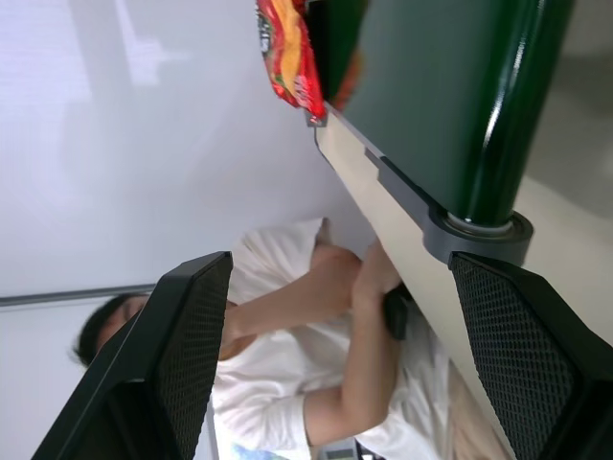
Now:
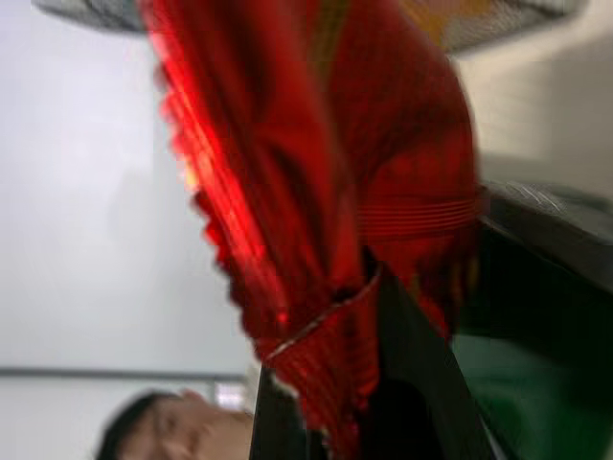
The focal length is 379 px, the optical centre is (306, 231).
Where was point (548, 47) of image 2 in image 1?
out of view
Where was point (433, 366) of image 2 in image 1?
on the gripper
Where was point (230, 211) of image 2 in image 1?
moved
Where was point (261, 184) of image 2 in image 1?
moved
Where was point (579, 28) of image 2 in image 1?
out of view
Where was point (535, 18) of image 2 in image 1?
out of view
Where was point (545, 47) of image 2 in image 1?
out of view
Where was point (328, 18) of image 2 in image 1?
out of view
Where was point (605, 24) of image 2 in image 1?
out of view
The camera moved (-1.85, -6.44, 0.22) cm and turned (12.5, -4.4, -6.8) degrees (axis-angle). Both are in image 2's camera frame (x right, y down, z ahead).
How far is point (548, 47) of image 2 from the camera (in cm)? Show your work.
Same point in image 1: out of view, so can't triangulate
Depth by eye ≈ 24.9 cm
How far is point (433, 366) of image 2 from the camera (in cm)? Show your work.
Same point in image 1: it moves with the camera, so can't triangulate
Depth by eye ≈ 6.4 cm
